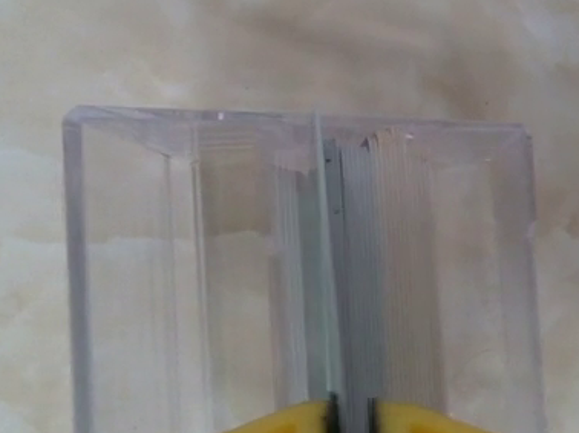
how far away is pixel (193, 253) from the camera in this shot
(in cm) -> 16.9
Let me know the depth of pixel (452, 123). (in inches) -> 7.2
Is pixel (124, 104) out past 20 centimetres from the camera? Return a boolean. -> False
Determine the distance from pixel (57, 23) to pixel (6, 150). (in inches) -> 1.4
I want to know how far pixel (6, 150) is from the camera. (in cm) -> 16.3
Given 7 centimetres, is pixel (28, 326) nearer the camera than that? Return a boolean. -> False
